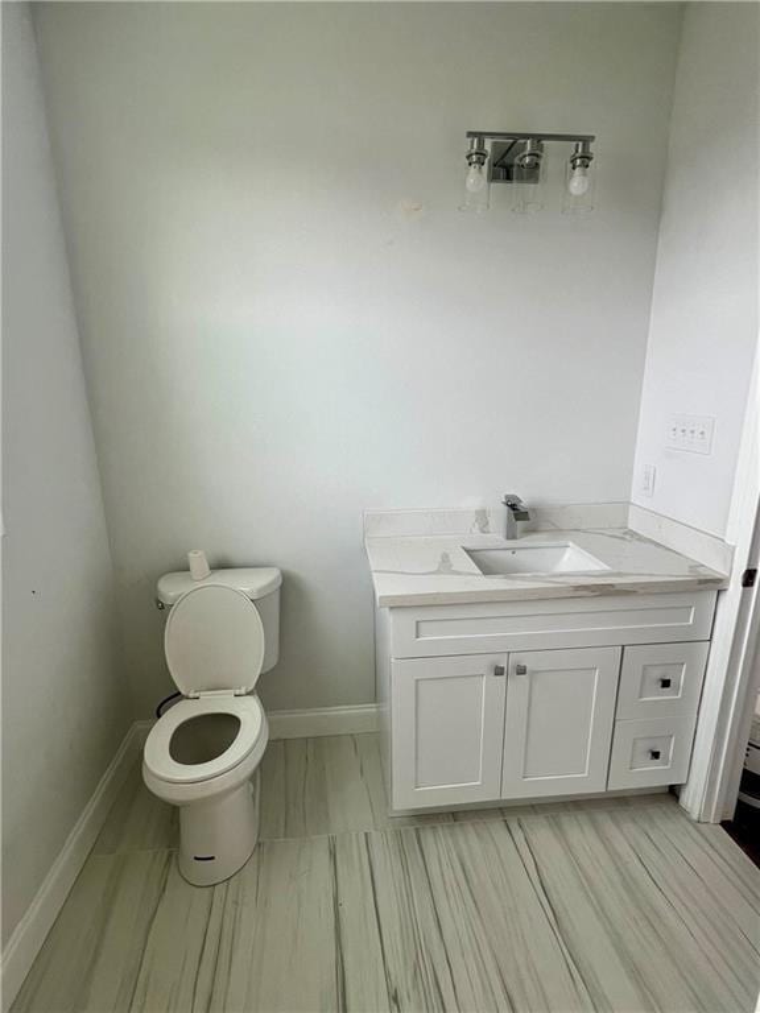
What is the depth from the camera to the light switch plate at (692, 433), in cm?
170.7
